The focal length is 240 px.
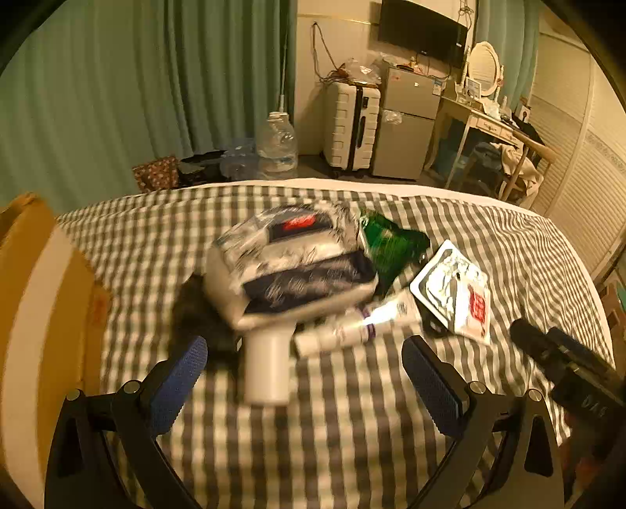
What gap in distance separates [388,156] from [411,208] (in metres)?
1.37

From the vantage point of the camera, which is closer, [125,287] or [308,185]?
[125,287]

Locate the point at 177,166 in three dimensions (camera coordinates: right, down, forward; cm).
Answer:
(-85.2, -69.1, 138.1)

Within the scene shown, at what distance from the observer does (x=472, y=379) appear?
0.17m

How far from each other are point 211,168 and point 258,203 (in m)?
1.45

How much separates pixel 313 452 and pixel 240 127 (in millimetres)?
1962

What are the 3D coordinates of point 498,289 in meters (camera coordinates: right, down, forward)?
(0.242, 0.027, 0.225)

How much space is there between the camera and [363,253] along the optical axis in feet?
0.59

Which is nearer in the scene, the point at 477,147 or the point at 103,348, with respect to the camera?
the point at 103,348

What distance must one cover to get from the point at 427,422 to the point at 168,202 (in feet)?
1.23

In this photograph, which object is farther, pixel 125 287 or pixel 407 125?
pixel 407 125

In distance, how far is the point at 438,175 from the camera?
163.3 centimetres

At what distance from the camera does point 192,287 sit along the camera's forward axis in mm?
168

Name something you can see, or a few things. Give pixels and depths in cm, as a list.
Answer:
- white handle (268,366): 15.9 cm

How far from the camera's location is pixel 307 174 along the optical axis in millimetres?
1511

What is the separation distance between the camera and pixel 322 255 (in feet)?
0.55

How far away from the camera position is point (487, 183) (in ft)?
4.21

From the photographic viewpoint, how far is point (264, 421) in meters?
0.15
